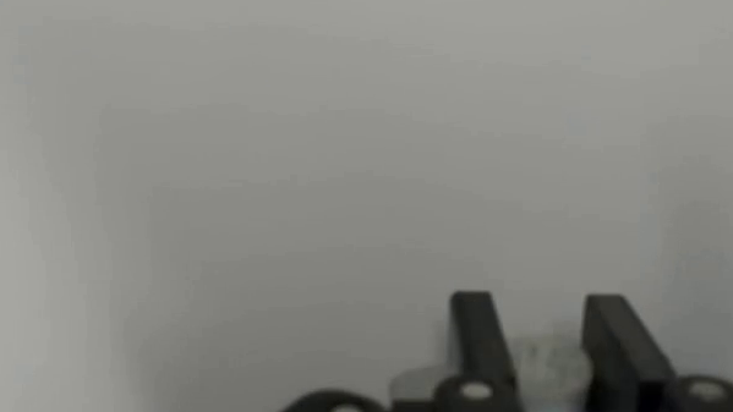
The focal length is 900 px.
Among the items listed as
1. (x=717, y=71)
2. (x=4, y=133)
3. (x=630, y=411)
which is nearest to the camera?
(x=630, y=411)

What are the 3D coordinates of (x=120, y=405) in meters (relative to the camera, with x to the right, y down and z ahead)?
(-0.059, 0.048, 0.213)

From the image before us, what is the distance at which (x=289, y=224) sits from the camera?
0.19 meters

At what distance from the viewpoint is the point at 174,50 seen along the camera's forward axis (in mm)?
186

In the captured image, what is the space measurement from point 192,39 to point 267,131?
0.02 metres

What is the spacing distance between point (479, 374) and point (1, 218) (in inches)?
4.91

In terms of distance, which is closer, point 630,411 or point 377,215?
point 630,411

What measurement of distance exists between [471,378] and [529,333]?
0.222 feet

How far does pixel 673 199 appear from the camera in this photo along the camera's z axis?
0.592 ft

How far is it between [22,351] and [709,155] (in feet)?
0.52

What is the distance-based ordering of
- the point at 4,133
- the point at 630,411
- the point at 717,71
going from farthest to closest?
1. the point at 4,133
2. the point at 717,71
3. the point at 630,411

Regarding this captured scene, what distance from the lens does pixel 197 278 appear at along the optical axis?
0.20 m

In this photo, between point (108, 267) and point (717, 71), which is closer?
point (717, 71)

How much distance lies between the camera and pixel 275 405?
207mm

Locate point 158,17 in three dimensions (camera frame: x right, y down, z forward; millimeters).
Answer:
(-42, -38, 185)

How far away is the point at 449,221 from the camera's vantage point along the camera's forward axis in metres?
0.19

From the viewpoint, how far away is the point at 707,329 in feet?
0.61

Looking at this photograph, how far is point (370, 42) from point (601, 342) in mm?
74

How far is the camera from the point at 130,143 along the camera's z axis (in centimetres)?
19.3

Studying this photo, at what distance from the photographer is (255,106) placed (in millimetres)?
187

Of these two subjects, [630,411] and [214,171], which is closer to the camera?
[630,411]

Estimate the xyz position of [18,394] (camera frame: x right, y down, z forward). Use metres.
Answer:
(-0.084, 0.046, 0.216)

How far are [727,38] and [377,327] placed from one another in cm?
9.2
